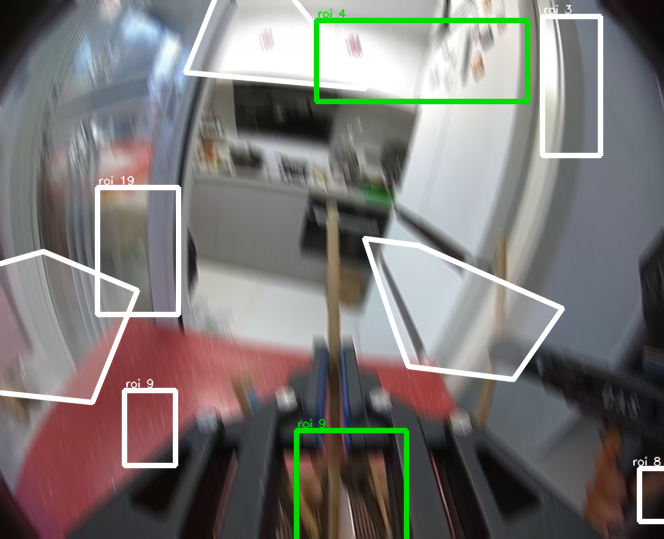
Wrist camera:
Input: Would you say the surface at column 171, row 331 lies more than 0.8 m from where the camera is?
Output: nope
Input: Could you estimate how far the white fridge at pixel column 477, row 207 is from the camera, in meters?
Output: 0.523 m
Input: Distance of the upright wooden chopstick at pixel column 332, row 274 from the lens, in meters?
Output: 0.137 m
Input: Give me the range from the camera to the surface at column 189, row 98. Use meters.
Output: 0.297 m
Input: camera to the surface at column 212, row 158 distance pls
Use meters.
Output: 1.925 m
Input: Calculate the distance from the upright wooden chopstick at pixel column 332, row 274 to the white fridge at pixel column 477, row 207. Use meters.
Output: 0.543 m
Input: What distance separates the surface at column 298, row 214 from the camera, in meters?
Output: 1.785 m
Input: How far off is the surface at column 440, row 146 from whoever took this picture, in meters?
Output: 0.785 m
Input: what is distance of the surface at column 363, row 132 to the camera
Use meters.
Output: 1.965 m
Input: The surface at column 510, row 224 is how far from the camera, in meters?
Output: 0.459 m
